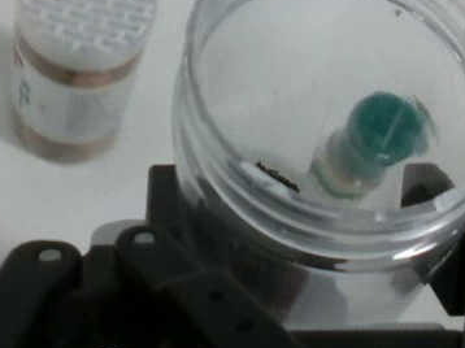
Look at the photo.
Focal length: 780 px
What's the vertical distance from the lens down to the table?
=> 41.0 centimetres
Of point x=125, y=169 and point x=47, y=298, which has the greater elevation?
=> Point x=47, y=298
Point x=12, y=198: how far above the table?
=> 0.0 centimetres
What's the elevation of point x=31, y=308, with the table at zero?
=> 28.6 centimetres
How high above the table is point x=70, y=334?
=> 27.1 centimetres
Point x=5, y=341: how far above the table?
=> 29.2 centimetres
